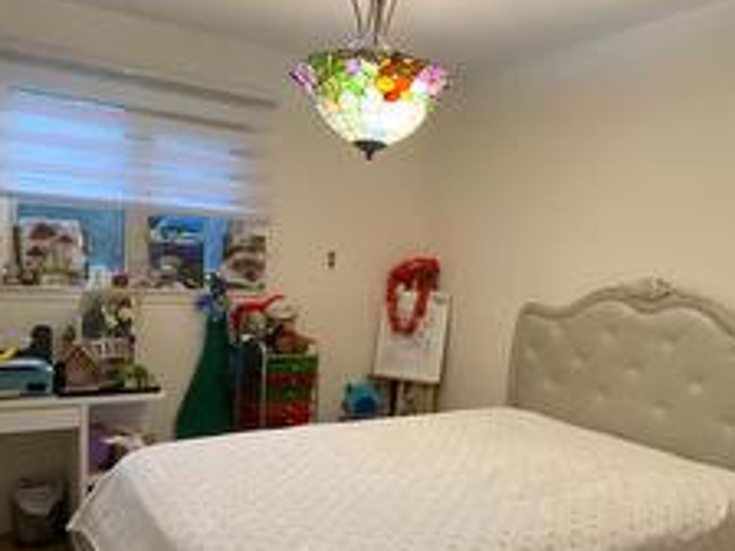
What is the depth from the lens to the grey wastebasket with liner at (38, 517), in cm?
290.8
